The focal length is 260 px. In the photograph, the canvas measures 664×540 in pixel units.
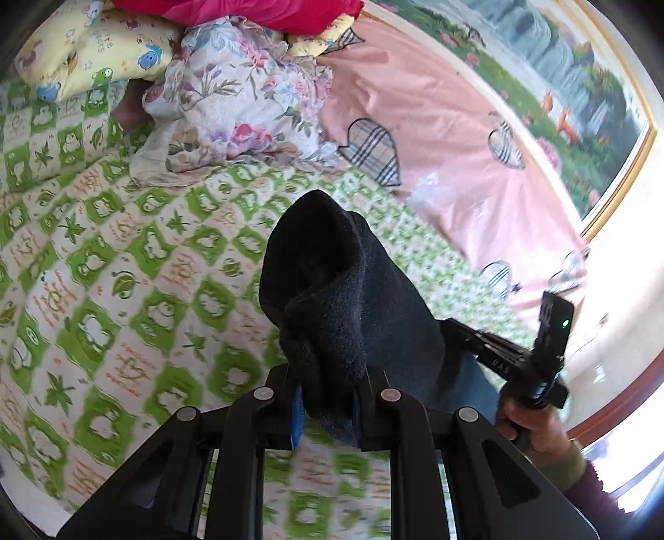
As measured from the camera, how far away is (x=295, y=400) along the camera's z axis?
0.077 metres

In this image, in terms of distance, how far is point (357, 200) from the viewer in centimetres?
53.3

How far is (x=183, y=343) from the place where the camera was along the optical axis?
0.171m

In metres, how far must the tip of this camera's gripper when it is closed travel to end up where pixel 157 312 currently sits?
0.139

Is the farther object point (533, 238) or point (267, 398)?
point (533, 238)

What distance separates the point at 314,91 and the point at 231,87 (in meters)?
0.301

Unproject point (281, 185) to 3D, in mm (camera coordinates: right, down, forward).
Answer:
(-74, -155, 399)

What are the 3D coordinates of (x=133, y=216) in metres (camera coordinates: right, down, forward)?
(-0.189, -0.061, 0.192)

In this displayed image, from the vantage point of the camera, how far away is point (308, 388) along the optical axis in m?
0.088

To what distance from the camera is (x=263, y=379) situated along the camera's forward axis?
0.198m

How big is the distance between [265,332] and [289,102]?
0.399m

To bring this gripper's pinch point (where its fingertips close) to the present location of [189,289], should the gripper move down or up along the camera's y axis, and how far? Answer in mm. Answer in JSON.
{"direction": "up", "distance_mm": 26}

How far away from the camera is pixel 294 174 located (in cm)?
43.9

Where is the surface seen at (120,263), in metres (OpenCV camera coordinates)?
(-0.165, -0.012, 0.157)

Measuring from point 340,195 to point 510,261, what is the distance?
2.048 ft

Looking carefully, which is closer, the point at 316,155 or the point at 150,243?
the point at 150,243

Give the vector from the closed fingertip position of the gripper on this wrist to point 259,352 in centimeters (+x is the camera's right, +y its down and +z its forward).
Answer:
(-5.8, 3.0, 8.2)

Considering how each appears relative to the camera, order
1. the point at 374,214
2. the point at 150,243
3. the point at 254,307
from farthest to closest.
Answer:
the point at 374,214 > the point at 254,307 > the point at 150,243

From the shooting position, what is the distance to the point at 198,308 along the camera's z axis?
0.199 meters

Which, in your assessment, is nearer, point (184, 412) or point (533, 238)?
point (184, 412)

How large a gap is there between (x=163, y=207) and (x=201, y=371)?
0.535 feet

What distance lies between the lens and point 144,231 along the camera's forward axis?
0.187 meters

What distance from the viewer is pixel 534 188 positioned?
0.563 m

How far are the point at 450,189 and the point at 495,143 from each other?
20.4 centimetres

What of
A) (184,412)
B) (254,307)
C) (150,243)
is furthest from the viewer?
(254,307)

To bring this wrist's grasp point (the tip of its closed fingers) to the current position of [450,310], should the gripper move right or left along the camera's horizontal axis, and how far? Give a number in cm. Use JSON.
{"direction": "right", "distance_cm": 28.1}
